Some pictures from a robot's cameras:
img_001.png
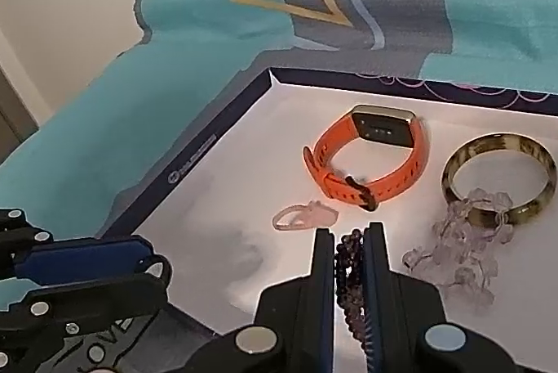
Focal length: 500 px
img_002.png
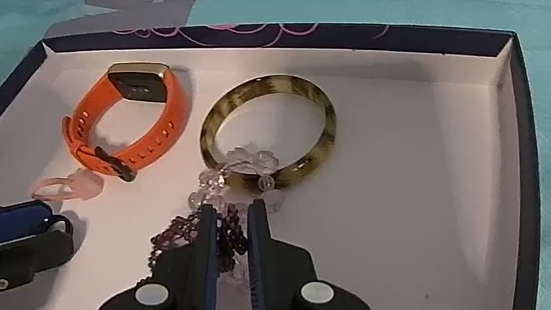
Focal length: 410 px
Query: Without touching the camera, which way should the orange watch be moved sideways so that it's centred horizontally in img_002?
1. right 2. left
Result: 1
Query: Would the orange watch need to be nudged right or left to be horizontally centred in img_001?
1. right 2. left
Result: 2
